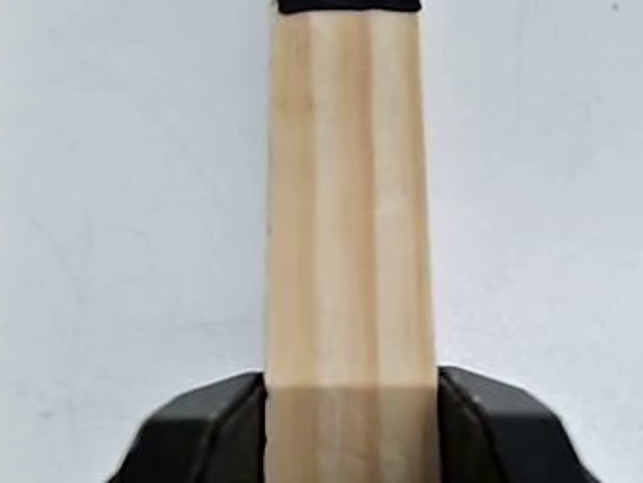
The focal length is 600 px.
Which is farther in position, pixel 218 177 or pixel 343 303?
pixel 218 177

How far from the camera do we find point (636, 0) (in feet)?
0.428

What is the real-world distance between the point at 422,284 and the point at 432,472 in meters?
0.030

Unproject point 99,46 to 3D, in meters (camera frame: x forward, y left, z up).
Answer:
(0.137, 0.046, 0.039)

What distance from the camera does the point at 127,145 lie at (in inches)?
5.02

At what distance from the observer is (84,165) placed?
127mm

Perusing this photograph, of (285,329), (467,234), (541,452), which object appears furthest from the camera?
(467,234)

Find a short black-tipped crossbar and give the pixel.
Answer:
(347, 216)

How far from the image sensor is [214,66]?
0.132 meters

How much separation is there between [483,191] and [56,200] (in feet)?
0.275

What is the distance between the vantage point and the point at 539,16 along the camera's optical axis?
0.429 ft

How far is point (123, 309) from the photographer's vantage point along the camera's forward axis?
0.377 feet

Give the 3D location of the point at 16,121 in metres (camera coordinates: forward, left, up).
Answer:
(0.132, 0.062, 0.023)

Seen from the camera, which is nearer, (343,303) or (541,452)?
(541,452)

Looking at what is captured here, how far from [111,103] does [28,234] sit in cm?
3.1

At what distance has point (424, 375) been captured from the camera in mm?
91

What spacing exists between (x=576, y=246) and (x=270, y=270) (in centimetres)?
5.8

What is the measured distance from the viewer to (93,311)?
0.378 ft
